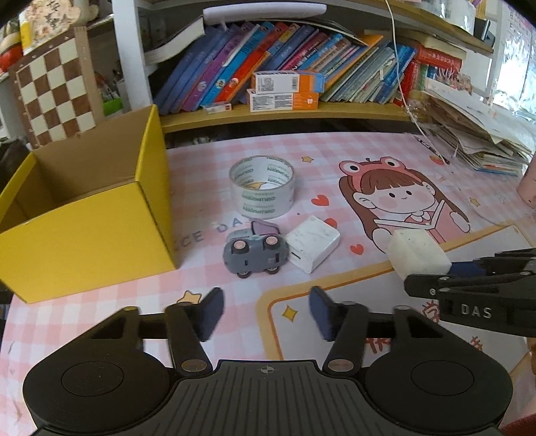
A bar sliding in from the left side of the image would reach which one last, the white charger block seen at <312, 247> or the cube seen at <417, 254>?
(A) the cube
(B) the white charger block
A
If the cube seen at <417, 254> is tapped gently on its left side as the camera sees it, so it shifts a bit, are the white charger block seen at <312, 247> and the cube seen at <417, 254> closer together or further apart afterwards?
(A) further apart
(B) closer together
A
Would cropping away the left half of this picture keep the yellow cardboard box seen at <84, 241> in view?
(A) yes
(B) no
B
